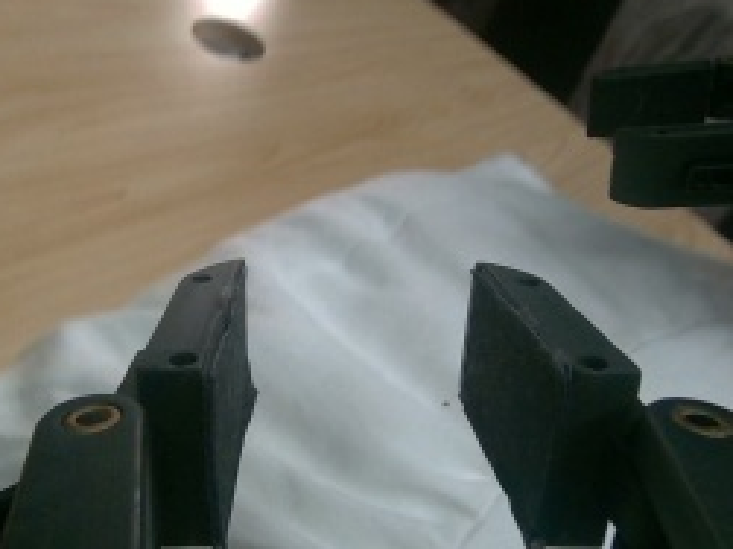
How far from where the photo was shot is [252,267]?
0.931 feet

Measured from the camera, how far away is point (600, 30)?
1.333 metres

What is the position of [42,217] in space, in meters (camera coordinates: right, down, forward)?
(-0.138, -0.025, 0.258)

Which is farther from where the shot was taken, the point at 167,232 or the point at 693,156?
the point at 167,232

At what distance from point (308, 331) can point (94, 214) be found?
0.108 meters

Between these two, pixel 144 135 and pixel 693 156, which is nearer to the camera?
pixel 693 156

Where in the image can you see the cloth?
(384,424)

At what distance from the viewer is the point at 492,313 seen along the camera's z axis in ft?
0.329

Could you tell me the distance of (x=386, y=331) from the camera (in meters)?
0.286

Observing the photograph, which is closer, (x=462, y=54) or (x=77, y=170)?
(x=77, y=170)

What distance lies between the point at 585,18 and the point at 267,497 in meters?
1.366

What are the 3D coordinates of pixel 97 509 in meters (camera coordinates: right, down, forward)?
(-0.024, 0.021, 0.054)

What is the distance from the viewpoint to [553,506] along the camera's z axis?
8.1 centimetres

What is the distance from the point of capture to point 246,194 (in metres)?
0.319

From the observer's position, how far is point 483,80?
524 mm

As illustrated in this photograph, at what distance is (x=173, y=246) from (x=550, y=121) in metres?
0.351

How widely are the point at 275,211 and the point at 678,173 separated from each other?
183 mm

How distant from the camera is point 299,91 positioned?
404 millimetres
